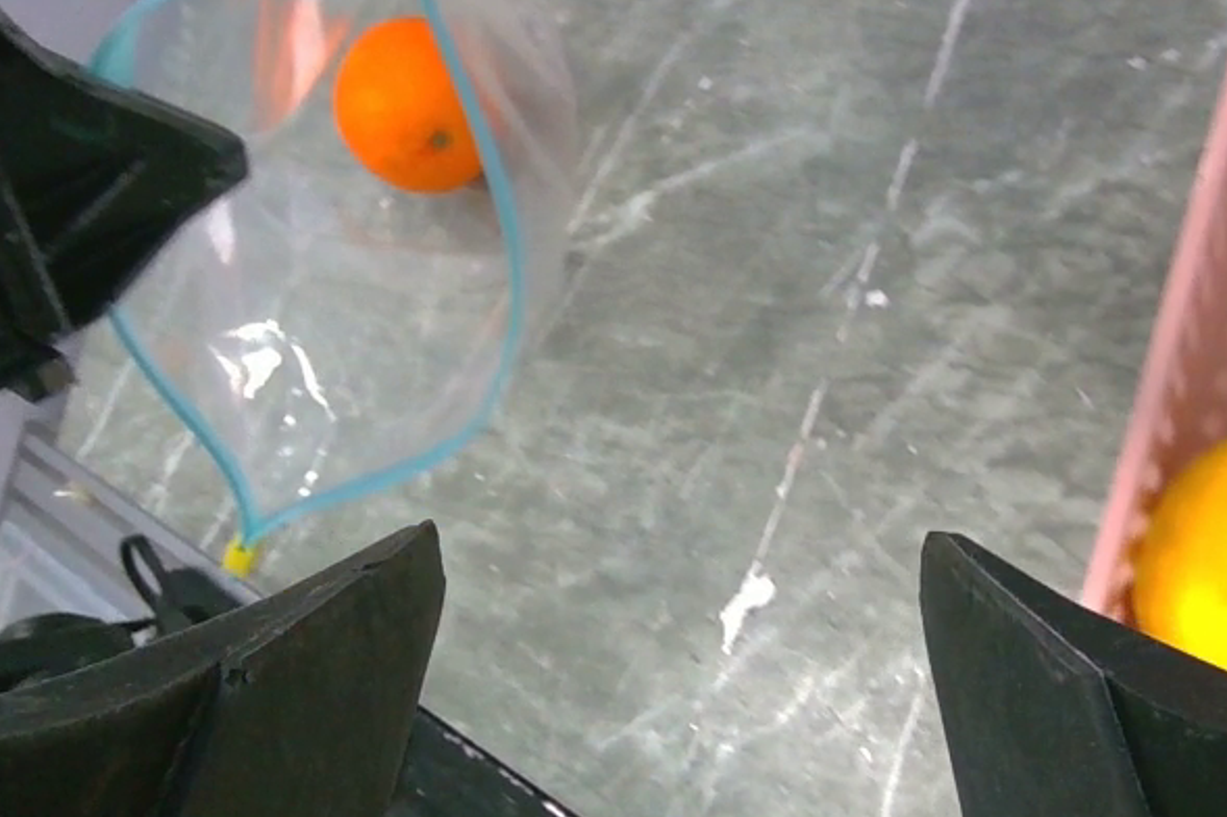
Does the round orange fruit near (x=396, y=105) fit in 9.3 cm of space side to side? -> Yes
